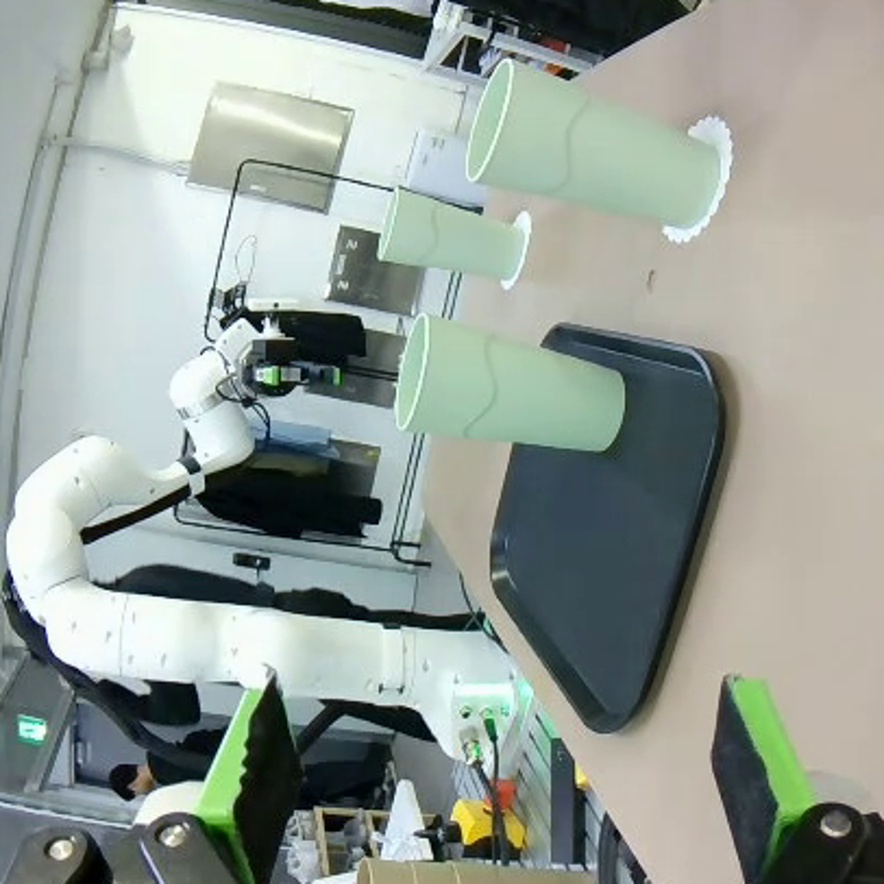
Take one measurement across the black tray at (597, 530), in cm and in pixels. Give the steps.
Actual size ≈ 26.5 cm
Opposite edges: (555, 680), (647, 340)
Size in pixels = √((647 - 555)² + (680 - 340)²) = 352 px
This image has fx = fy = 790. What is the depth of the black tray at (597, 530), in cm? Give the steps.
Depth = focal length · actual size / size in pixels = 790 · 26.5 / 352 = 59.5 cm
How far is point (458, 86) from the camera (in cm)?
407.1
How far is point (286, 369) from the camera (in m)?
1.098
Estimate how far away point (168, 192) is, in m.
3.783
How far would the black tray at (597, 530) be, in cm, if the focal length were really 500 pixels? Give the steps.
Depth = focal length · actual size / size in pixels = 500 · 26.5 / 352 = 37.6 cm
